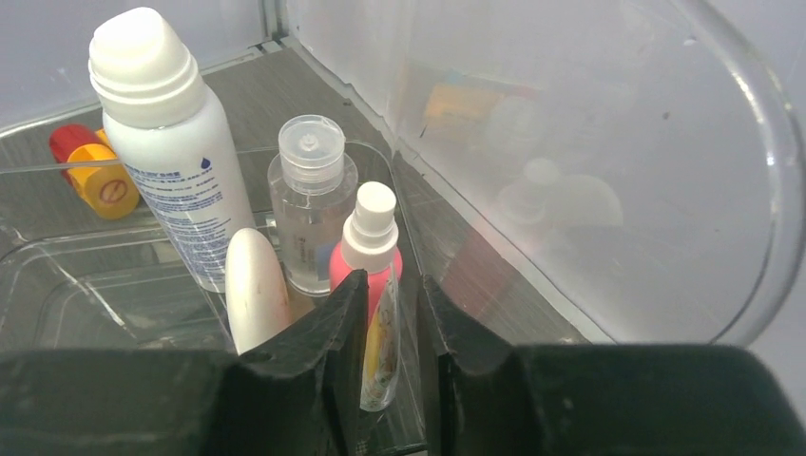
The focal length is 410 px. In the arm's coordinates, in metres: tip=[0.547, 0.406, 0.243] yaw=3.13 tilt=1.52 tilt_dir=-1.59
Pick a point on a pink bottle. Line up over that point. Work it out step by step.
Pink bottle: at (365, 251)
Spot straight below the gripper: (380, 311)
Gap right in the picture ≈ -0.009 m
Gap up in the picture ≈ 0.015 m
Picture right, in the arm's axes = (cos(yaw), sin(yaw)) = (cos(3.13), sin(3.13)) = (-1.000, 0.012)
Picture up, in the arm's axes = (-sin(yaw), cos(yaw)) = (-0.012, -1.000)
Move = gap right * picture right + gap up * picture up = -0.009 * (-1.000, 0.012) + 0.015 * (-0.012, -1.000) = (0.009, -0.015) m
Target = tip + move = (0.547, 0.406) + (0.009, -0.015) = (0.556, 0.391) m
Distance to move = sqrt(0.009^2 + (-0.015)^2) = 0.017 m
Lined up before the move (within 0.02 m)? 0.017 < 0.02, so yes
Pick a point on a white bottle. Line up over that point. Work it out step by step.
White bottle: at (166, 127)
Spot straight below the gripper: (380, 311)
Gap right in the picture ≈ -0.083 m
Gap up in the picture ≈ 0.041 m
Picture right, in the arm's axes = (cos(yaw), sin(yaw)) = (cos(3.13), sin(3.13)) = (-1.000, 0.012)
Picture up, in the arm's axes = (-sin(yaw), cos(yaw)) = (-0.012, -1.000)
Move = gap right * picture right + gap up * picture up = -0.083 * (-1.000, 0.012) + 0.041 * (-0.012, -1.000) = (0.083, -0.042) m
Target = tip + move = (0.547, 0.406) + (0.083, -0.042) = (0.630, 0.364) m
Distance to move = sqrt(0.083^2 + (-0.042)^2) = 0.093 m
Lined up before the move (within 0.02 m)? 0.093 >= 0.02, so no
